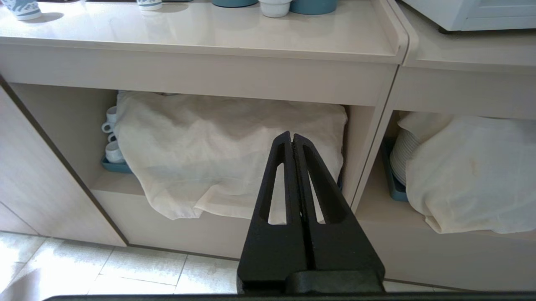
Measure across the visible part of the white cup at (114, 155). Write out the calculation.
Real size ≈ 7.2 cm
Opposite edges: (109, 142), (117, 163)
Size in pixels = √((117 − 109)² + (163 − 142)²) = 22 px
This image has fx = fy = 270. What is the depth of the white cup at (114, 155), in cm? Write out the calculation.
Distance = focal length × real size / size in pixels = 270 × 7.2 / 22 = 88.4 cm
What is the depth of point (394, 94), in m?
0.495
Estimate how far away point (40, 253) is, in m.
1.146
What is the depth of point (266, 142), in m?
0.741
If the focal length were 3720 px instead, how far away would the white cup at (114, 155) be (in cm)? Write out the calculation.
Distance = focal length × real size / size in pixels = 3720 × 7.2 / 22 = 1217.5 cm
